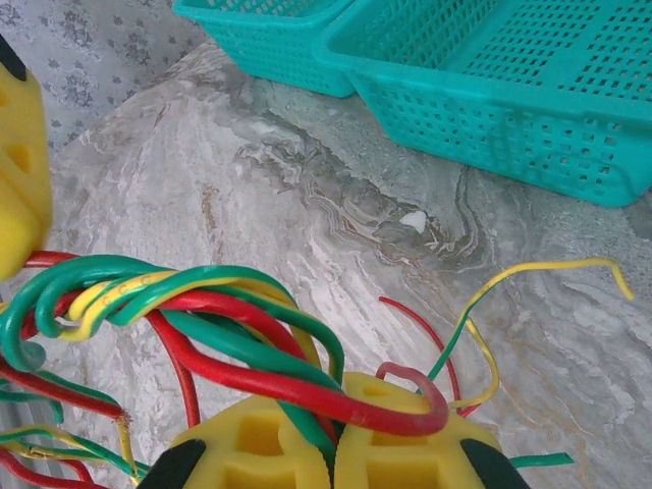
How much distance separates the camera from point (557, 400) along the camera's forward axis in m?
0.209

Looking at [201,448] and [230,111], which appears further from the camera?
[230,111]

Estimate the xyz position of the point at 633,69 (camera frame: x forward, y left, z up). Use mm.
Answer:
(319, -248, 142)

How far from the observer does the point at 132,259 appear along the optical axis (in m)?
0.069

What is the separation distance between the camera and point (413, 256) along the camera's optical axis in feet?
0.945

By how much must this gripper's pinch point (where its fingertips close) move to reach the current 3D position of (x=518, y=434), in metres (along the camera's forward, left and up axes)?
(0.112, -0.098, -0.063)

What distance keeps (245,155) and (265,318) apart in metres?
0.387

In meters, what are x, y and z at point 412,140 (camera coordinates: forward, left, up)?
(0.330, -0.070, 0.087)

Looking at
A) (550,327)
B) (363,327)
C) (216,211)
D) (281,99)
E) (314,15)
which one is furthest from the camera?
(281,99)

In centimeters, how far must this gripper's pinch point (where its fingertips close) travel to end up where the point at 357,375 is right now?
0.8

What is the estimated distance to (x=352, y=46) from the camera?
312 millimetres

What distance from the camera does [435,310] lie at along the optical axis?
0.259 metres

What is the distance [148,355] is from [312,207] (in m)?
0.178

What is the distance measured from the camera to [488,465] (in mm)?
56

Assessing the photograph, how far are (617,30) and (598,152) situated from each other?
22.6 cm

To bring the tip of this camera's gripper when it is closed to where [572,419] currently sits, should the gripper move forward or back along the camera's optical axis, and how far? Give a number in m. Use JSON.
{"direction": "forward", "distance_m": 0.109}

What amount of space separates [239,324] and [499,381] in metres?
0.204

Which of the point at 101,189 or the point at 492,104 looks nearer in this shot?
the point at 492,104

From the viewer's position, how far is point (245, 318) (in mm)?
61

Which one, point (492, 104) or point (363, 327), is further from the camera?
point (363, 327)

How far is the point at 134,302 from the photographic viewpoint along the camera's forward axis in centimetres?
6.1

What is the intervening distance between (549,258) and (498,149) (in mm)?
80

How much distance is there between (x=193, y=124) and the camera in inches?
19.62

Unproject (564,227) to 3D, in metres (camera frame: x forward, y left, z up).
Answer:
(0.264, -0.159, 0.012)

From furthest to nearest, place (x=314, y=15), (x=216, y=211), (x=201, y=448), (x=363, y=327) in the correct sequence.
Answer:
1. (x=216, y=211)
2. (x=314, y=15)
3. (x=363, y=327)
4. (x=201, y=448)

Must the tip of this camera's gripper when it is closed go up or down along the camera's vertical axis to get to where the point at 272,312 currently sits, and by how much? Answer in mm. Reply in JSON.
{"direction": "up", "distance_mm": 24}

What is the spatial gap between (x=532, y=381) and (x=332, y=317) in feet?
0.419
